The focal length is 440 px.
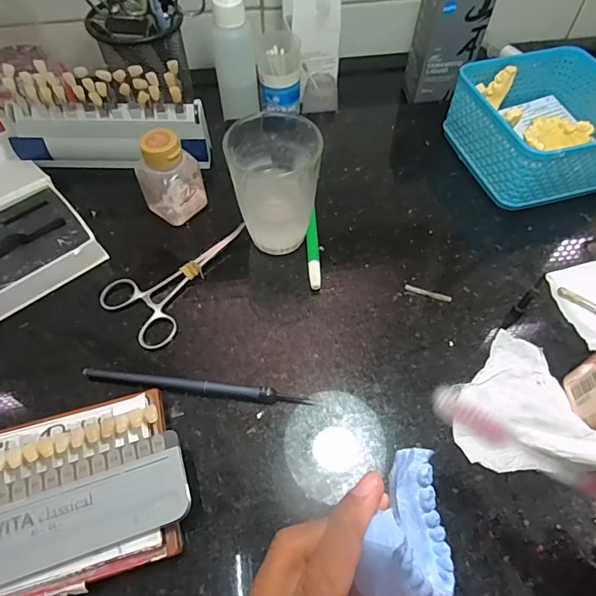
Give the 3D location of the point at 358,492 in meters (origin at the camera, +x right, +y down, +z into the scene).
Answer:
(0.023, 0.076, 0.172)

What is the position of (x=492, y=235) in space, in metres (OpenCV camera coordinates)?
(0.164, -0.053, 0.374)

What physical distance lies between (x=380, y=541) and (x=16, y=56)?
21.91 inches

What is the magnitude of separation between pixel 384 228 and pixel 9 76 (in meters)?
0.324

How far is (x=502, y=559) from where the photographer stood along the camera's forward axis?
24.6cm

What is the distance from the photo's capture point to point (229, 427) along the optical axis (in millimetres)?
286

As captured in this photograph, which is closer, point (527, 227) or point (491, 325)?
point (491, 325)

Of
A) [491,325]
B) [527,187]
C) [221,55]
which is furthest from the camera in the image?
[221,55]

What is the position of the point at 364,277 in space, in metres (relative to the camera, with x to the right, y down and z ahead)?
(0.052, -0.016, 0.352)

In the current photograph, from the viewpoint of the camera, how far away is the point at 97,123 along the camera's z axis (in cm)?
38.2

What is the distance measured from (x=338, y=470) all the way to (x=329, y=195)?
0.776ft

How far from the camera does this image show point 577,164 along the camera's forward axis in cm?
35.9

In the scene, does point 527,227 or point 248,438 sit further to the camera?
point 527,227

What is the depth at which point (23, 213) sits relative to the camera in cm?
35.8

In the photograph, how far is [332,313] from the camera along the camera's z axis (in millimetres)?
333

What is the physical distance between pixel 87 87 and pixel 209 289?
0.626 ft

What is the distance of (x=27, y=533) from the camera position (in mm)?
229

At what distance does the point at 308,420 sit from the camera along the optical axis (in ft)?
0.947

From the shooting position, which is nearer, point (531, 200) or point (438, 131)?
point (531, 200)

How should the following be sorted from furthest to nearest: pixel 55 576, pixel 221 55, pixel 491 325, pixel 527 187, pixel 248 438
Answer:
pixel 221 55 > pixel 527 187 > pixel 491 325 > pixel 248 438 > pixel 55 576

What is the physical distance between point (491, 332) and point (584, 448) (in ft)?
0.306

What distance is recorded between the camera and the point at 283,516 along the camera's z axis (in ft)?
0.843

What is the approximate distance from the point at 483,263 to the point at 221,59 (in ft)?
1.003
